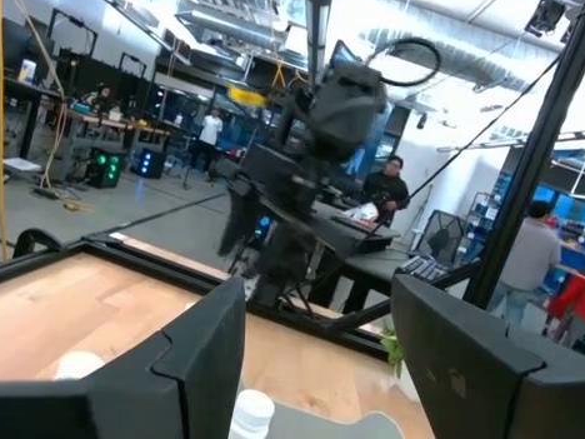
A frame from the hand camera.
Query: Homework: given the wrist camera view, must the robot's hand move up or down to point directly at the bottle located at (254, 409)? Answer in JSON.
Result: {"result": "down"}
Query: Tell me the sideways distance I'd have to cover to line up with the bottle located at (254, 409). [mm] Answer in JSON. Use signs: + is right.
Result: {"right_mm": -32}
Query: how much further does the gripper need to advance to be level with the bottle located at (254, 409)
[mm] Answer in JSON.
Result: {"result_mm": 187}
